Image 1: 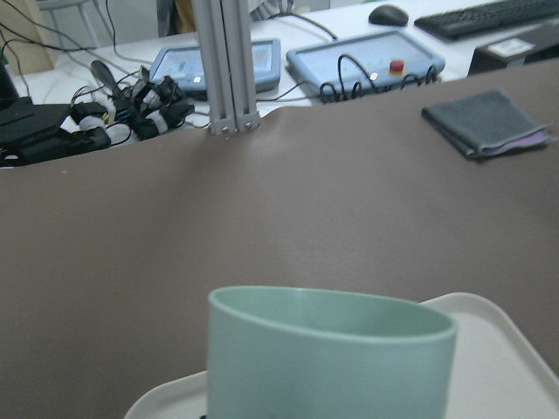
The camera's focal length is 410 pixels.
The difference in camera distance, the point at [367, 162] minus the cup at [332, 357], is forty centimetres.
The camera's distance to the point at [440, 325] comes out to twenty-one centimetres.
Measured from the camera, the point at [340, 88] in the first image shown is seventy-three centimetres away.
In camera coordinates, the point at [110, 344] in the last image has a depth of thirty-four centimetres.
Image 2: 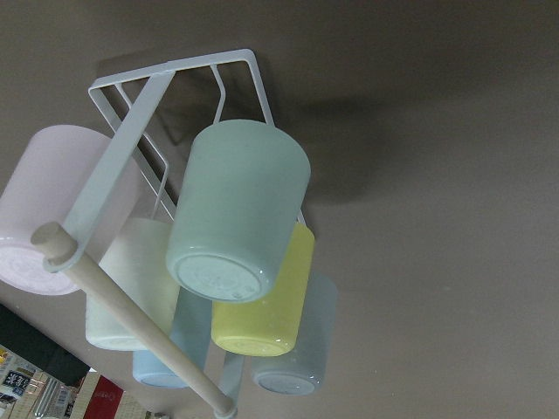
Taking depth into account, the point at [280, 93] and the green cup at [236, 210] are fourteen centimetres apart.
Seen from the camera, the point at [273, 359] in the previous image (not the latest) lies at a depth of ten centimetres.
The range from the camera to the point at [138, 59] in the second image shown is thirty centimetres.
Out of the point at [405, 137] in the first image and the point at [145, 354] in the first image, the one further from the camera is the point at [405, 137] in the first image.
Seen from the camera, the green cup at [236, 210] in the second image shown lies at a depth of nineteen centimetres.
